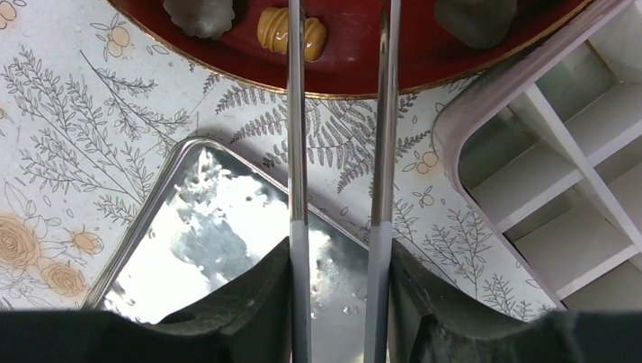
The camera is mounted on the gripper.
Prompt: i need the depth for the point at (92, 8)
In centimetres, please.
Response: Roughly 21.0 cm from the viewpoint.

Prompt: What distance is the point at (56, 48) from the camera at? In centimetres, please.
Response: Its depth is about 21.9 cm.

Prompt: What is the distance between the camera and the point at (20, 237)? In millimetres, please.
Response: Close to 265 mm.

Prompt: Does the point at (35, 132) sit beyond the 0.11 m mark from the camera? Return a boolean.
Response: True

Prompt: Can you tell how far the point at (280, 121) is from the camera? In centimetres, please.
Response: Depth: 21.6 cm.

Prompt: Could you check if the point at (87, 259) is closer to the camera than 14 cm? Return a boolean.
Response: False

